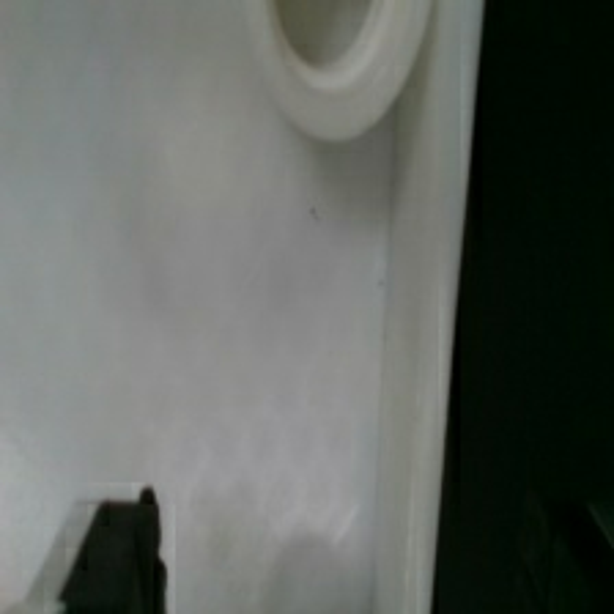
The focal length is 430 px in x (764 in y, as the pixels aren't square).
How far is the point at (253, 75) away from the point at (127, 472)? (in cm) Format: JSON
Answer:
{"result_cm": 6.9}
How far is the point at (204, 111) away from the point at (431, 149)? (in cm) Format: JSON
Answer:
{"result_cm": 5.6}
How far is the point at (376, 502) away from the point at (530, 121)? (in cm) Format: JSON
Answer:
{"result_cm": 7.2}
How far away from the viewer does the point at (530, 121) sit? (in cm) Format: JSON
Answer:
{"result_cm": 11.4}
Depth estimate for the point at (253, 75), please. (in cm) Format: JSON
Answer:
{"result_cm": 10.3}
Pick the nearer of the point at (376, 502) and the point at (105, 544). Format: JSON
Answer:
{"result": "point at (105, 544)"}
